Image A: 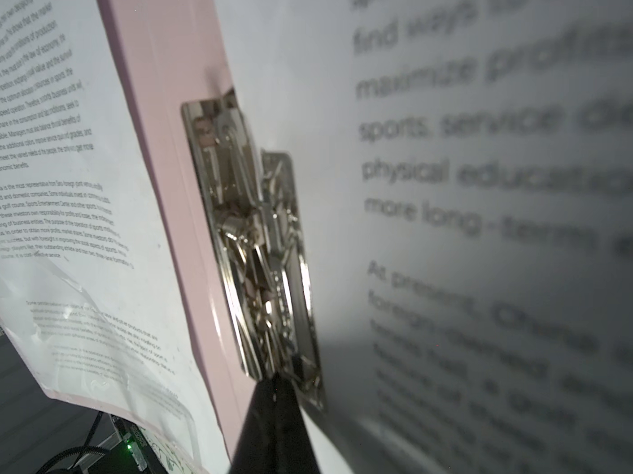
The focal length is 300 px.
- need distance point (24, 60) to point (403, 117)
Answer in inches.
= 5.7
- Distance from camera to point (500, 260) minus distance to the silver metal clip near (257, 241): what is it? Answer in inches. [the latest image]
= -1.3
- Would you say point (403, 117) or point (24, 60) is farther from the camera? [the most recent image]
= point (24, 60)
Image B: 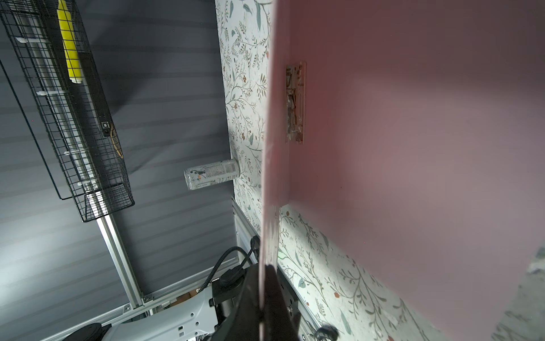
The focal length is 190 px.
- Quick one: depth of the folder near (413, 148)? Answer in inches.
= 5.7
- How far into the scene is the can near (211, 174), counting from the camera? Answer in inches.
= 20.2
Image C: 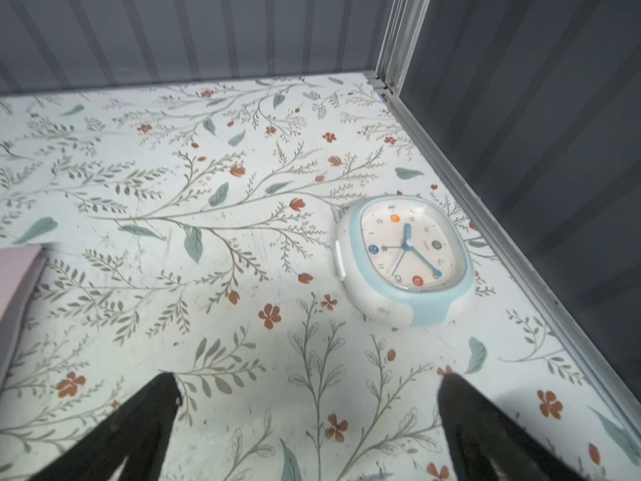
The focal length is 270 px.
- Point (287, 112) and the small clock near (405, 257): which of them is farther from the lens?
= point (287, 112)
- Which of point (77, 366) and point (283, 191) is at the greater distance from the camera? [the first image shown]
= point (77, 366)
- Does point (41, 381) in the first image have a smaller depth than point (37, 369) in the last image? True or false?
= False
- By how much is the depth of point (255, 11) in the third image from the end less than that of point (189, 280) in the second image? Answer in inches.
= 27.0
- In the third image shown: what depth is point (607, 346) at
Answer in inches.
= 9.8
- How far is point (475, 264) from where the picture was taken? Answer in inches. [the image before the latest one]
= 5.0
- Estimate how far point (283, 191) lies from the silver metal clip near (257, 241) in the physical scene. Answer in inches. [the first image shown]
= 0.7
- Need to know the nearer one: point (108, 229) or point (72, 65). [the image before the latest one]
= point (72, 65)
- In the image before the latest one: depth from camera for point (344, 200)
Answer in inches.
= 8.6
